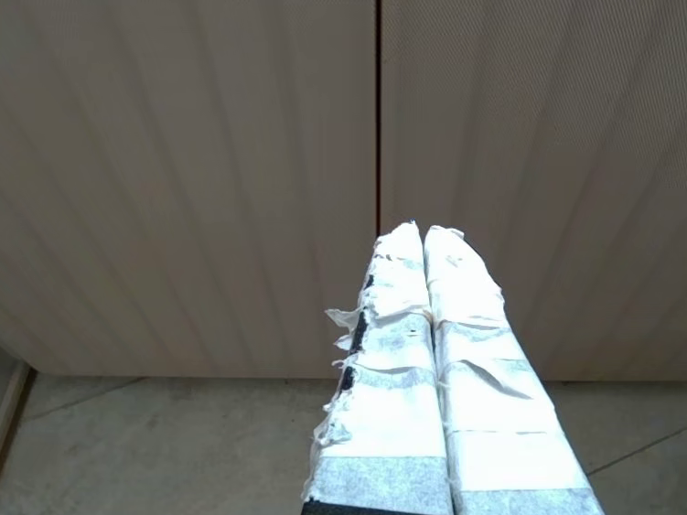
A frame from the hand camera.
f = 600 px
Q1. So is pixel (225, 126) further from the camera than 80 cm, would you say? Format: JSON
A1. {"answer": false}

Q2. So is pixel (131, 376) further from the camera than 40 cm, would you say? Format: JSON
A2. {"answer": true}

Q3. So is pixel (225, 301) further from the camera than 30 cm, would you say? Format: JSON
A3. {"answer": true}

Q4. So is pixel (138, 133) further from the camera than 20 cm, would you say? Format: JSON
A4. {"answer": true}

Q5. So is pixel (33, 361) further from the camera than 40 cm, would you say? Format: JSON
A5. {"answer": true}

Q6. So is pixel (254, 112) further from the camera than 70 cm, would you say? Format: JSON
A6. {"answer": false}

